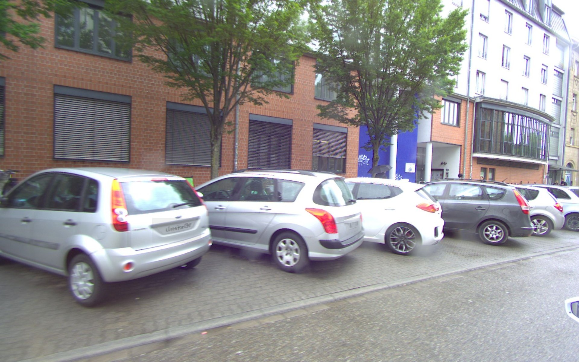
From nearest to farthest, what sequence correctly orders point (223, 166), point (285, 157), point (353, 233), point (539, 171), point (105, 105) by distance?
point (353, 233) < point (105, 105) < point (223, 166) < point (285, 157) < point (539, 171)

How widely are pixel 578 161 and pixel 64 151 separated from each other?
154ft

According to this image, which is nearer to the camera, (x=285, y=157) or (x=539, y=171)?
(x=285, y=157)

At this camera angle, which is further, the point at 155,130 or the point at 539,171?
the point at 539,171

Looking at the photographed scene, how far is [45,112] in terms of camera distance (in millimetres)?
10239

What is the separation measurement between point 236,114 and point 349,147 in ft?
22.6

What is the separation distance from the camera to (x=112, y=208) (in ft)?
10.5

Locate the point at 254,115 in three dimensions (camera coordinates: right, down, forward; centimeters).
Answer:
(-179, -310, 1414)

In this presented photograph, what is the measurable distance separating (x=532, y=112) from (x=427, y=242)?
1109 inches

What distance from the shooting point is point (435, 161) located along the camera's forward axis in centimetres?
2436

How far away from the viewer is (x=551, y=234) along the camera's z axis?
917 cm

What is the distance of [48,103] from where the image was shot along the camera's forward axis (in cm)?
1022

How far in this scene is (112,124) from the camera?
11292 mm

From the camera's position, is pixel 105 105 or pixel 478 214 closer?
pixel 478 214

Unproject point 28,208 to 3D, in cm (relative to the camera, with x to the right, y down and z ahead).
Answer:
(-331, 30, 374)

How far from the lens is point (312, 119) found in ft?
51.7

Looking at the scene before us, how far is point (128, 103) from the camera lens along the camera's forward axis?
452 inches

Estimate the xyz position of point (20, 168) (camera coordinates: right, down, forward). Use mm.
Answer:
(-9120, -470, 9976)

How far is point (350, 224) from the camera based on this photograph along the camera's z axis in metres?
4.92

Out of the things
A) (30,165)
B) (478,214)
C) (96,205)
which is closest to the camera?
(96,205)

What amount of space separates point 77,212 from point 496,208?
8489 mm

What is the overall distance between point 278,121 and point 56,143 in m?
8.91

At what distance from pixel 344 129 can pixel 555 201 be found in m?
9.91
